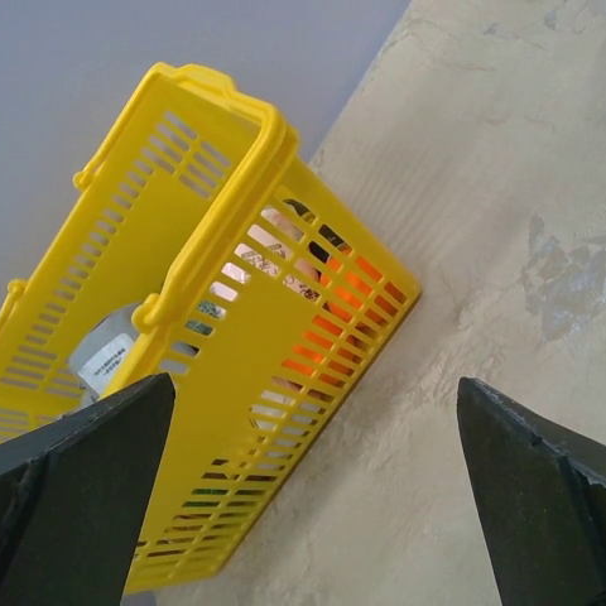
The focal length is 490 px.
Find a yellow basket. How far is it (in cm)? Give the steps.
Pixel: (187, 176)
Edge pixels: (51, 245), (318, 431)
Apparent span = sqrt((318 - 51)^2 + (431 - 245)^2) = 325 px
Actual span ≈ 35.4 cm
Distance from the camera = focal length * actual span / apparent span = 490 * 35.4 / 325 = 53.4 cm
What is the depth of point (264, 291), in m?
0.36
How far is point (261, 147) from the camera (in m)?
0.29
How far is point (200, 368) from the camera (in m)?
0.36
